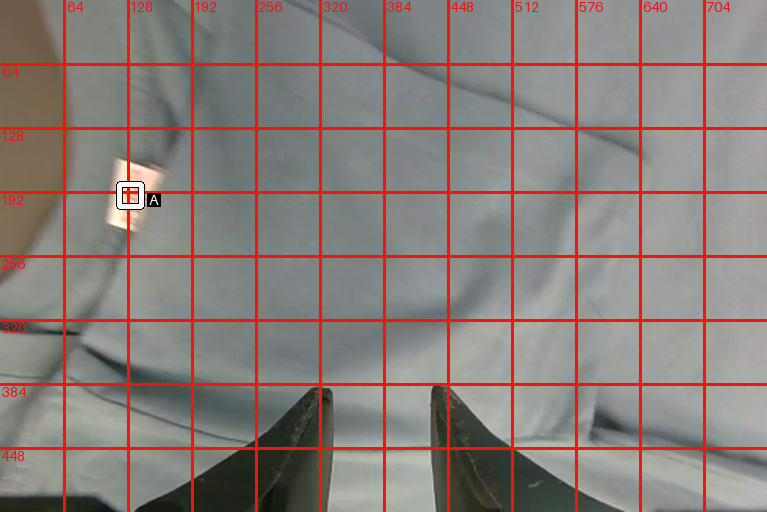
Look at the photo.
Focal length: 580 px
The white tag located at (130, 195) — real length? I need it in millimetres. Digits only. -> 25
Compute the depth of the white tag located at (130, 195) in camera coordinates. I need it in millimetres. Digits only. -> 216
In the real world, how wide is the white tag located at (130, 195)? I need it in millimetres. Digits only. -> 15
